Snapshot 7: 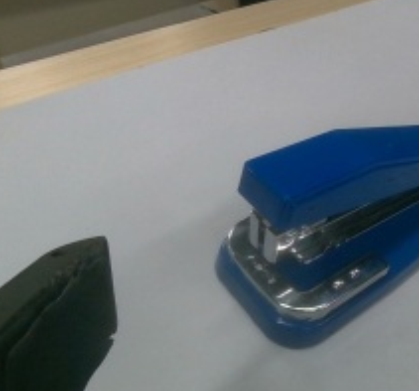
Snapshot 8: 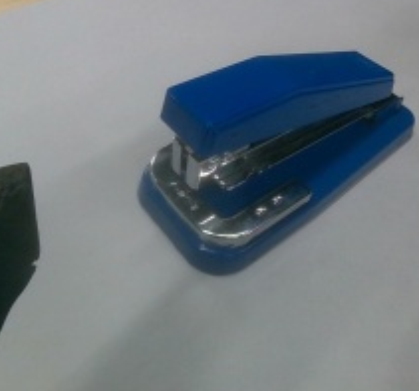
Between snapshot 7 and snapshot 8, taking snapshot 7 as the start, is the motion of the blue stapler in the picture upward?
yes
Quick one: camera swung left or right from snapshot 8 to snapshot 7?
left
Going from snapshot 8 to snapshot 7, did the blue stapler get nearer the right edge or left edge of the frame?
right edge
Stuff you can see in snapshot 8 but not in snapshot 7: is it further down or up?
down
